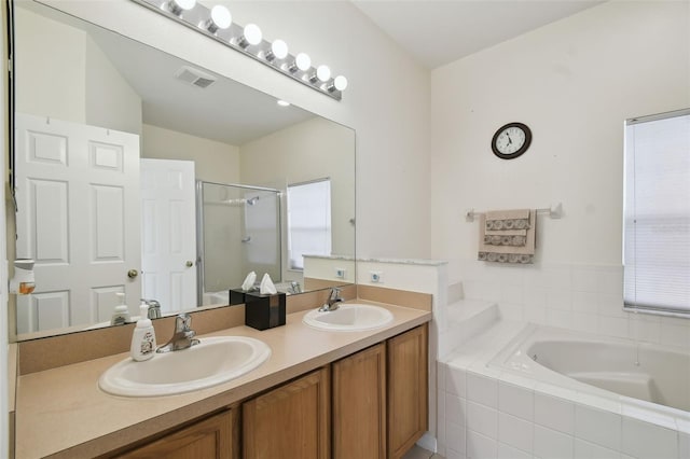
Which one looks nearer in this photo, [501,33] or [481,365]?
[481,365]

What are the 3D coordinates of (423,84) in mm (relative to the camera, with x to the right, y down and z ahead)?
(751, -1394, 2994)

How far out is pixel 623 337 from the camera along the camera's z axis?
216cm

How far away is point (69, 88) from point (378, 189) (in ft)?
5.97

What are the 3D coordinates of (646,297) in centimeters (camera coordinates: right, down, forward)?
(204, 46, 211)

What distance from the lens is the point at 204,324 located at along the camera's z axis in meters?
1.36

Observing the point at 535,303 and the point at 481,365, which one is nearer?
the point at 481,365

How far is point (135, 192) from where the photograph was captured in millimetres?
1227

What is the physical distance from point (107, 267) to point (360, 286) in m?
1.42

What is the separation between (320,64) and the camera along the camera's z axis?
6.54 feet

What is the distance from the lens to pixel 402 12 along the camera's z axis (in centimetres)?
228

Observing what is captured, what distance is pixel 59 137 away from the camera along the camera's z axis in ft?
3.47

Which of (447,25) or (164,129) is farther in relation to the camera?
(447,25)

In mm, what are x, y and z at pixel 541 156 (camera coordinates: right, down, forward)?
(1579, -584, 2500)

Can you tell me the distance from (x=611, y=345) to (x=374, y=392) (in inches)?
70.8

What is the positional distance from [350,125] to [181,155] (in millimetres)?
1175

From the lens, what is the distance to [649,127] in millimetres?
2100

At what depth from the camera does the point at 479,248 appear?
2736mm

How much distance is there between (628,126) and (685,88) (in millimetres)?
325

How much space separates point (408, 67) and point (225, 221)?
2.21 meters

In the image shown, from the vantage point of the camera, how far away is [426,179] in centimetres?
302

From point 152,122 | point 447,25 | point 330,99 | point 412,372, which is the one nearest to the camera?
point 152,122

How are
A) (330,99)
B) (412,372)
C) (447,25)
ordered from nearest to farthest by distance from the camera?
(412,372)
(330,99)
(447,25)
